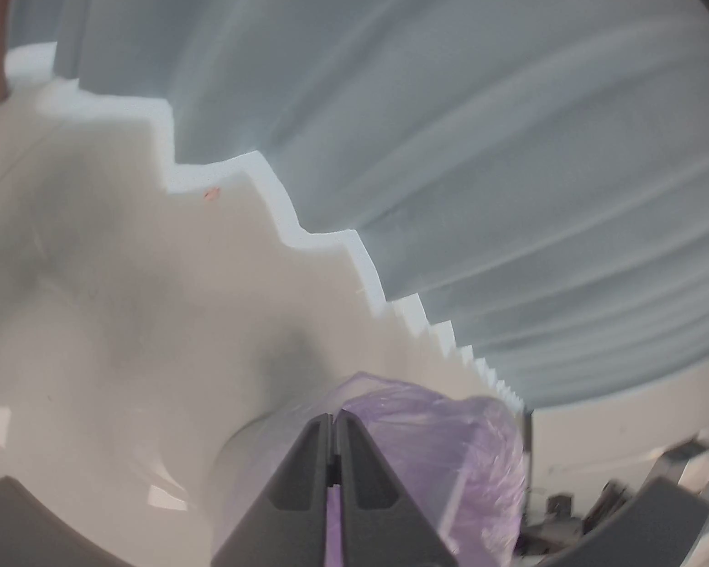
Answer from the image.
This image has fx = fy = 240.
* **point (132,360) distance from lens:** 0.157 m
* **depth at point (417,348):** 0.549 m
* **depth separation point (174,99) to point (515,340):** 0.463 m
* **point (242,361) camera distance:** 0.244 m
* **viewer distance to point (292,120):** 0.280 m
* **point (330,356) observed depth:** 0.347 m
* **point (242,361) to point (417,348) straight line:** 0.419 m
